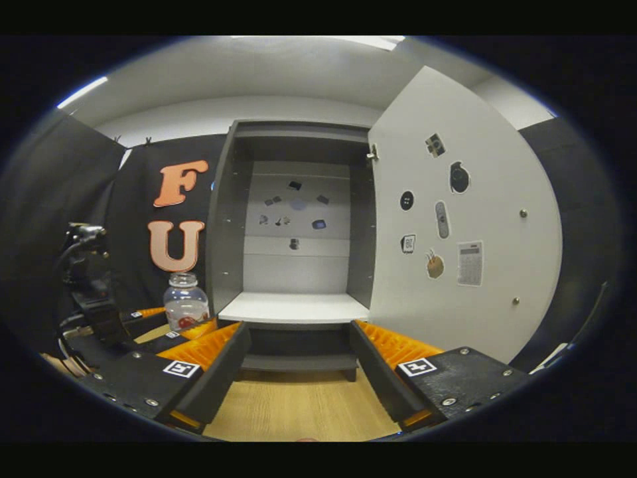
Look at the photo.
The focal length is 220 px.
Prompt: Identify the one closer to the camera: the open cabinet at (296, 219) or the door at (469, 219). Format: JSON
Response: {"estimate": "door"}

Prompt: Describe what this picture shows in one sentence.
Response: A fisheye view past a black and orange gripper shows a grey cabinet with its white door swung open, with a glass jar and the orange letters F and U to its left.

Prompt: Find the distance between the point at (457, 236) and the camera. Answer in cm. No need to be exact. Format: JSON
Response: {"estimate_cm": 22}

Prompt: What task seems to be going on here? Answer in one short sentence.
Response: The gripper seems to be opening or reaching into a cabinet.

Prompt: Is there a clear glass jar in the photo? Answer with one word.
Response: Yes

